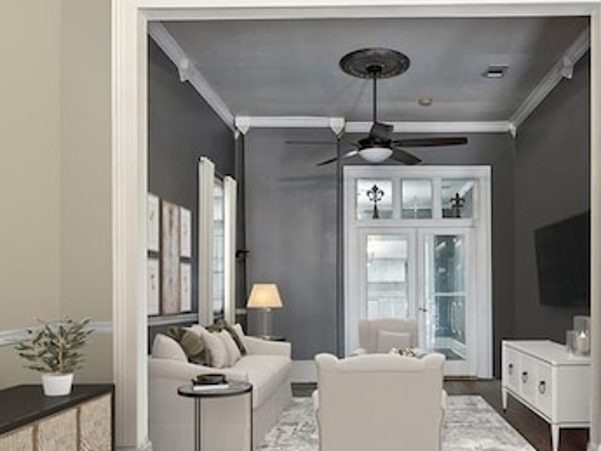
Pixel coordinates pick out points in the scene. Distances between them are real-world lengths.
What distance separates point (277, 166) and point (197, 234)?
6.85ft

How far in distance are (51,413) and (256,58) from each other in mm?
4049

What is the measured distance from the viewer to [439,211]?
7.99m

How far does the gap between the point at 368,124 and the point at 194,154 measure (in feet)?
8.40

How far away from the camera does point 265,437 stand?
4757 millimetres

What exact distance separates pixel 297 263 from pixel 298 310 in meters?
0.61

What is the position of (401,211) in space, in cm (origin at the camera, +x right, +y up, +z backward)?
(136, 18, -807)

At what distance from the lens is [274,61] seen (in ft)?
19.6

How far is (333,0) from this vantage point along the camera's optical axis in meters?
3.70

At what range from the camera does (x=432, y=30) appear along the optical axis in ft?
16.6

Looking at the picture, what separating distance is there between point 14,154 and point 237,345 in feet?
10.3

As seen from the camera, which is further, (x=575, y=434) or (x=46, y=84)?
(x=575, y=434)

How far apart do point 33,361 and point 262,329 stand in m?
4.48

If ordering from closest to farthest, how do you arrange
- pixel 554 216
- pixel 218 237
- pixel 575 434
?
pixel 575 434 → pixel 554 216 → pixel 218 237

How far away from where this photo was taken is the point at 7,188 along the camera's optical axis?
334cm

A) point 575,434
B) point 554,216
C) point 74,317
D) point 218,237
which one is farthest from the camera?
point 218,237

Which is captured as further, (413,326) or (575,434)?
(413,326)

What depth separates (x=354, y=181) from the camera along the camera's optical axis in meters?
8.02

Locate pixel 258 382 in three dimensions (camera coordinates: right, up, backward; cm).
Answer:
(-31, -119, -458)

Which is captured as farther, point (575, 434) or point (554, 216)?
point (554, 216)

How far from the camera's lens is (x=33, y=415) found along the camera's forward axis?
2522mm

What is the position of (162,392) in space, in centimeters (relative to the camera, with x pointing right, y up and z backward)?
(-95, -118, -434)

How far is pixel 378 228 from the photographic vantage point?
8056 millimetres
